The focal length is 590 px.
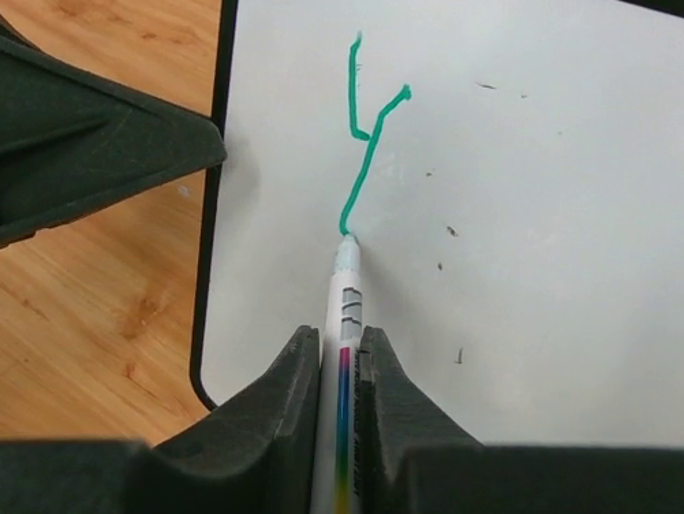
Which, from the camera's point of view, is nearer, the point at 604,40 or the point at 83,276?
the point at 604,40

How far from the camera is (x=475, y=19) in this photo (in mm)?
154

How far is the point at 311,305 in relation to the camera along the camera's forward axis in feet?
0.726

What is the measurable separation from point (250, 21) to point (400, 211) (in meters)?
0.075

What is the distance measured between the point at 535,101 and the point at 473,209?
0.121ft

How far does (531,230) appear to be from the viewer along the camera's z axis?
17.3cm

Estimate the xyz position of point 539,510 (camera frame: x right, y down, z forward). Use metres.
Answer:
(0.011, 0.014, 0.031)

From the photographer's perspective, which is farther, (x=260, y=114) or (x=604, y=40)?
(x=260, y=114)

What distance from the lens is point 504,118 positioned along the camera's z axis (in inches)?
6.38

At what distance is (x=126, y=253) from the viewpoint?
1.119 feet

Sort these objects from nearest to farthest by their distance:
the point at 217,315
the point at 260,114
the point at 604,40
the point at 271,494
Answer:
the point at 271,494 → the point at 604,40 → the point at 260,114 → the point at 217,315

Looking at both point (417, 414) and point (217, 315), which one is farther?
point (217, 315)

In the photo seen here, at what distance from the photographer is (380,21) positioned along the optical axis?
16.5cm

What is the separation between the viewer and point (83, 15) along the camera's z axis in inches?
16.93

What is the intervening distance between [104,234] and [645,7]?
0.301 metres

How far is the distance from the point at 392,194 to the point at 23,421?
0.772 ft

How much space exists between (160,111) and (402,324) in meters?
0.106

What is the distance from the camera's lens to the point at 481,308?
19.1 cm

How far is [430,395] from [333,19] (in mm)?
133

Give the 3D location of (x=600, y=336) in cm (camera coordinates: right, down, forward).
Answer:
(8.0, 2.5, 17.8)

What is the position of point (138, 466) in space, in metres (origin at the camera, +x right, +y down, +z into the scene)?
(-0.013, 0.014, 0.038)

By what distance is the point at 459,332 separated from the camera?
0.652 ft

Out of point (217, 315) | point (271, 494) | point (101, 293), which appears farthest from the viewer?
point (101, 293)
